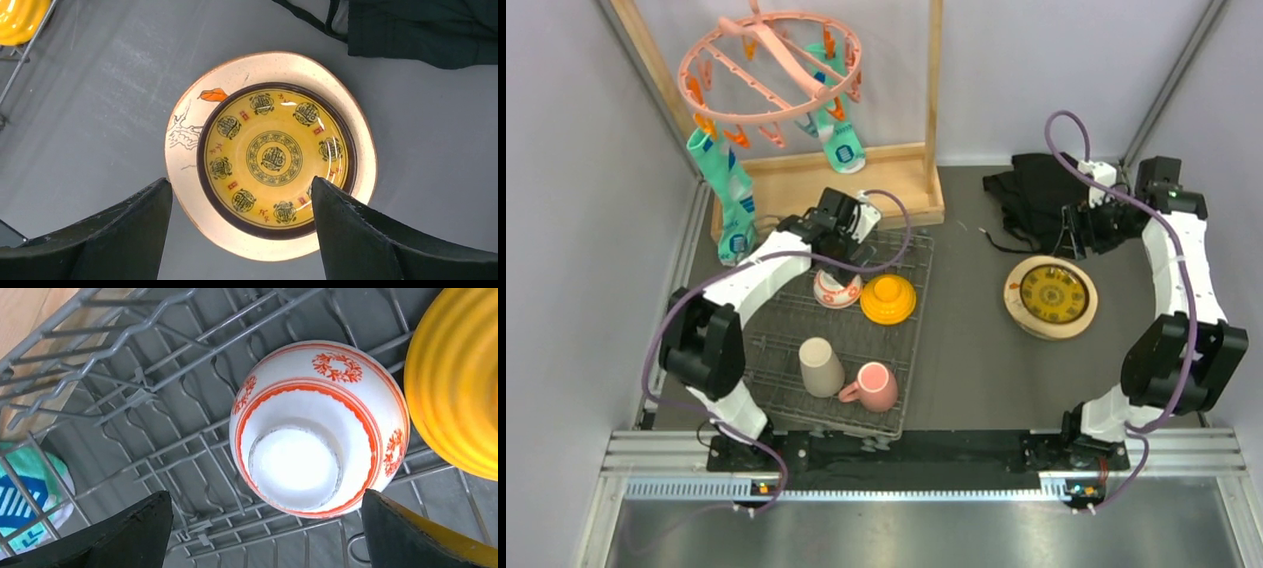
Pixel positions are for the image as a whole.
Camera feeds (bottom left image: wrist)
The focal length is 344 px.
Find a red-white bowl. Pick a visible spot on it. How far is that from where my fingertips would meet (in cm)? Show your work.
Where the fingertips would meet: at (265, 498), depth ≈ 14.9 cm
Red-white bowl: at (316, 441), depth ≈ 16.4 cm
Ahead = object depth − fingertip depth = 16.4 − 14.9 = 1.5 cm
Right of the fingertips ≈ 2.4 cm
Down from the fingertips ≈ -2.5 cm
Total distance = √(ahead² + right² + down²) = √(1.5² + 2.4² + (-2.5)²) = 3.8 cm
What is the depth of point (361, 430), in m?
0.17
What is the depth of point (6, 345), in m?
0.29
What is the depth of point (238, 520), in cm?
28.3
